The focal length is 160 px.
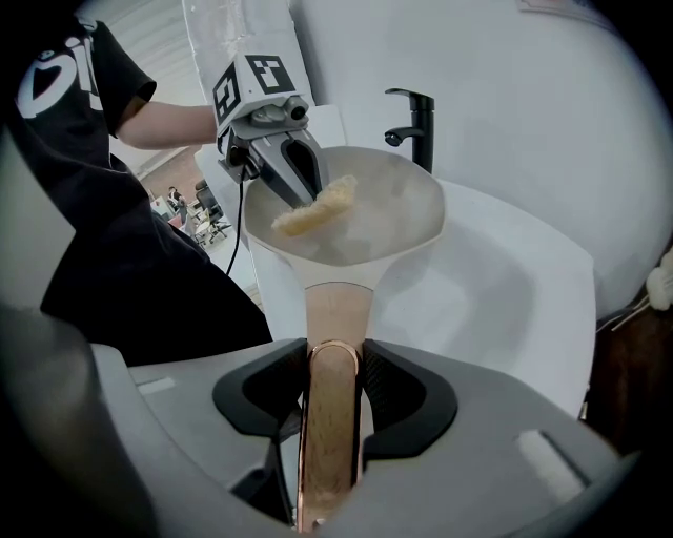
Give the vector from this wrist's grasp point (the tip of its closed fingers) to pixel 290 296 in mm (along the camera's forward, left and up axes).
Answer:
(87, 51, 14)

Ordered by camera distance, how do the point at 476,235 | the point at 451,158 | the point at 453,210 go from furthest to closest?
the point at 451,158, the point at 453,210, the point at 476,235

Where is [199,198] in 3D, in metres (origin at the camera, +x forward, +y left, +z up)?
(2.979, 3.367, 1.655)

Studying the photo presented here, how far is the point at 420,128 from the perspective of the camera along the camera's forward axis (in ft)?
0.648

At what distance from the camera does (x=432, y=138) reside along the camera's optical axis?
206mm

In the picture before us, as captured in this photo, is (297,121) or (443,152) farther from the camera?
(443,152)

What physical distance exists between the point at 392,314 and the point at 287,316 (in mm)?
120

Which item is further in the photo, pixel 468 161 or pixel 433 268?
pixel 468 161

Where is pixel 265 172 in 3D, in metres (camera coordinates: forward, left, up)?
(0.147, 0.076, 0.099)

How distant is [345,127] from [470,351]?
26.87 inches

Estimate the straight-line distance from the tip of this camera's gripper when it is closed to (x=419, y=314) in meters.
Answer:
0.109

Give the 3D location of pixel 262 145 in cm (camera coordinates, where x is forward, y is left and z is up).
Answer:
(13.0, 7.6, 12.2)

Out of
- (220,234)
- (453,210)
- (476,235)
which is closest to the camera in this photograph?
(476,235)

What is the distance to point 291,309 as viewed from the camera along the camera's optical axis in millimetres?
183

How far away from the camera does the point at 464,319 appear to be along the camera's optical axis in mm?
136

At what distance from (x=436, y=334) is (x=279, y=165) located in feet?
0.775

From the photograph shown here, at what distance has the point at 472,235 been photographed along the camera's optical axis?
187 mm

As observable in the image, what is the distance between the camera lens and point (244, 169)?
0.572 feet

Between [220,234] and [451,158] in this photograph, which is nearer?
[451,158]

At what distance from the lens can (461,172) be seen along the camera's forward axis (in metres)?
0.261

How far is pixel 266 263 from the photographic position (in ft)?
0.791

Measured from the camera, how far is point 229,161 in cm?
14.8

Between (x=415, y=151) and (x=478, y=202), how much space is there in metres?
0.147

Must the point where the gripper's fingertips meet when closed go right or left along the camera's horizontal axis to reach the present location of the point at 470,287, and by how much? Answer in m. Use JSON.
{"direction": "right", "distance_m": 0.162}

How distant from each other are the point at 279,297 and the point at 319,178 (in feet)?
0.514

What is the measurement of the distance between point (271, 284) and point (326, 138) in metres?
0.546
